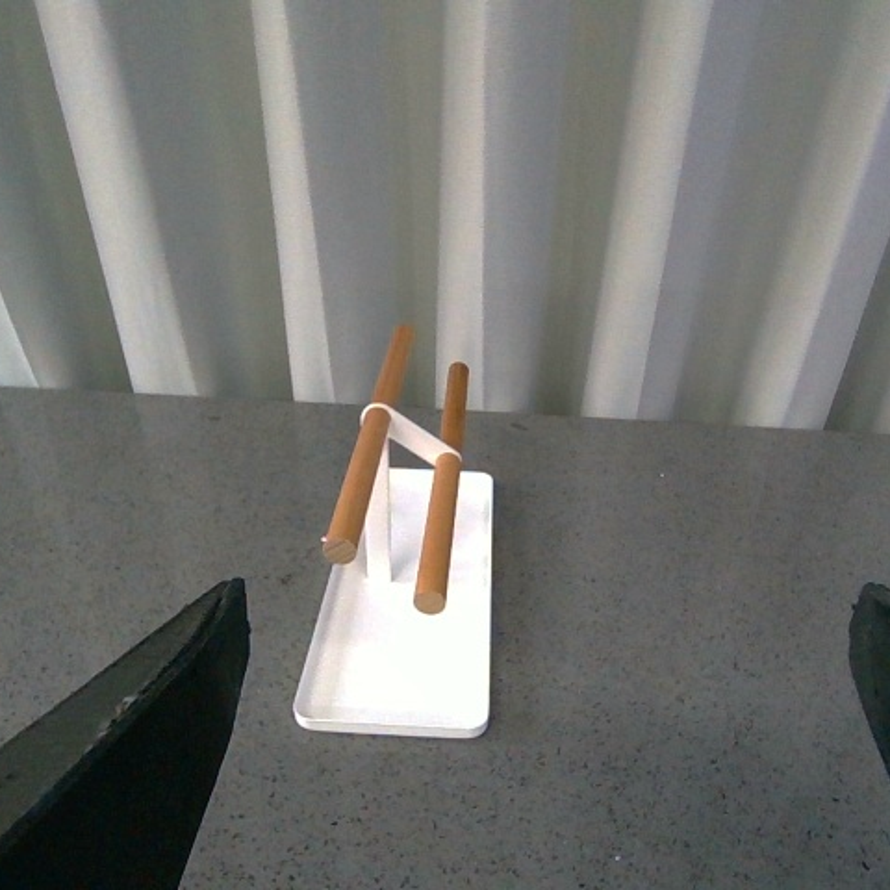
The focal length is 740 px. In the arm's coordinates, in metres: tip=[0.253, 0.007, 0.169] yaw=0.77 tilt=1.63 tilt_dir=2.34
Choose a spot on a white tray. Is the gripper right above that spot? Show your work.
White tray: pixel (412, 649)
Spot straight below the gripper: below the picture
Gap right in the picture ≈ -0.038 m
Gap up in the picture ≈ 0.270 m
Picture right, in the arm's axes = (cos(yaw), sin(yaw)) = (cos(0.77), sin(0.77)) = (0.718, 0.696)
Picture up, in the arm's axes = (-sin(yaw), cos(yaw)) = (-0.696, 0.718)
Move = gap right × picture right + gap up × picture up = -0.038 × (0.718, 0.696) + 0.270 × (-0.696, 0.718) = (-0.215, 0.167) m
Target = tip + move = (0.253, 0.007) + (-0.215, 0.167) = (0.038, 0.174) m
Distance to move = √((-0.215)² + 0.167²) = 0.272 m
Lined up (within 0.02 m)? 0.272 ≥ 0.02, so no
